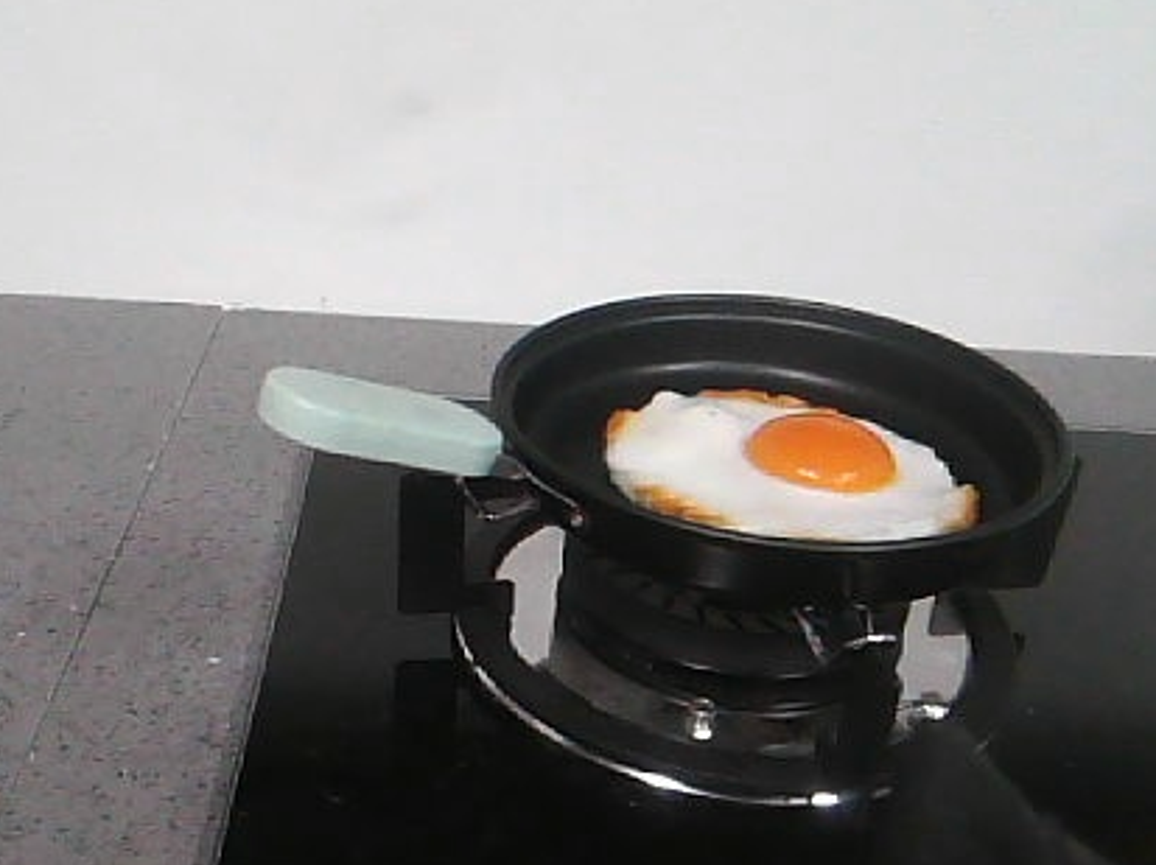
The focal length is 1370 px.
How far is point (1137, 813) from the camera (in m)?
0.392
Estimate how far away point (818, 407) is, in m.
0.467
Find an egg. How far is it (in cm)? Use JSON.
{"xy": [757, 463], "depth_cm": 40.1}
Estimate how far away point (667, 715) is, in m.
0.398
